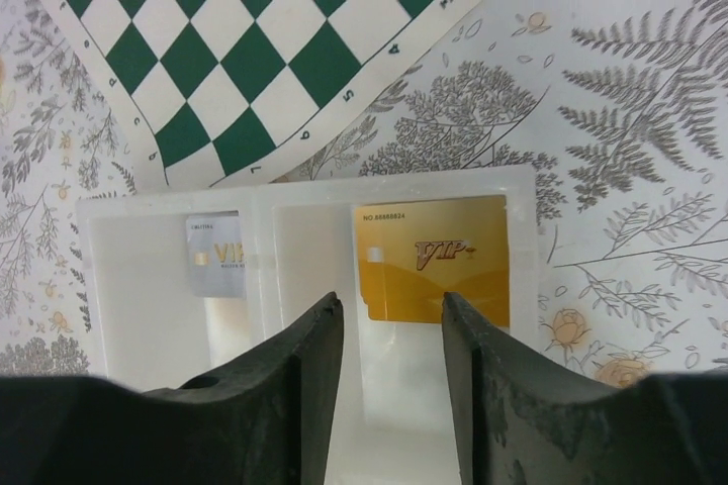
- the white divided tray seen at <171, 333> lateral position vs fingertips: left: 146 millimeters
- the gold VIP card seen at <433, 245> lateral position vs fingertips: right: 22 millimeters
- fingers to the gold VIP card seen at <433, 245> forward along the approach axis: 73 millimeters
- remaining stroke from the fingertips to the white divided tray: 58 millimeters
